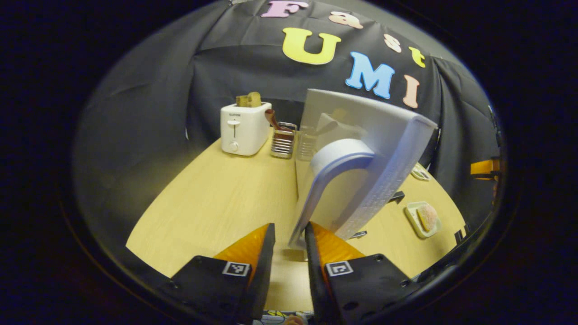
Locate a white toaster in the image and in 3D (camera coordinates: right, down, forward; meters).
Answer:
(244, 128), at (-0.137, -0.127, 0.411)

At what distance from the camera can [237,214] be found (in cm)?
27.5

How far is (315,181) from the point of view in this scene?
9.6 cm

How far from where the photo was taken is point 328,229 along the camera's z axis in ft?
0.436

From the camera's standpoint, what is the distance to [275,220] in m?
0.279

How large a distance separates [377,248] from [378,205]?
25.1 cm

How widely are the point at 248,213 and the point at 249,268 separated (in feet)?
0.764

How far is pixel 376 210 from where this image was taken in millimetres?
97

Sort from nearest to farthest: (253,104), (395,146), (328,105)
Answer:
(395,146), (328,105), (253,104)

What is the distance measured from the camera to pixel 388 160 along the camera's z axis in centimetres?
7.2

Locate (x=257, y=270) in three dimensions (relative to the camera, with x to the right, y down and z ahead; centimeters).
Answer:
(-2.0, 7.5, 6.6)

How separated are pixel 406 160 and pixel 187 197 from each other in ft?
1.273

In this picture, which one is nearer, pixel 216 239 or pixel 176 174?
pixel 216 239

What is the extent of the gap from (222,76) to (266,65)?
256 mm

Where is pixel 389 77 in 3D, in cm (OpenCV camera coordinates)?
(71.6, -71.8, 65.0)

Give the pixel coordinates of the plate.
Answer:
[413,220]

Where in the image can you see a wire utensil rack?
[282, 139]

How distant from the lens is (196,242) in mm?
191

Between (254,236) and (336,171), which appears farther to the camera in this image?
(254,236)

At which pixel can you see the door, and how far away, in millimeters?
(361, 135), 102 millimeters

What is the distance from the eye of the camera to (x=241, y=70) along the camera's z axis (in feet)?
1.965
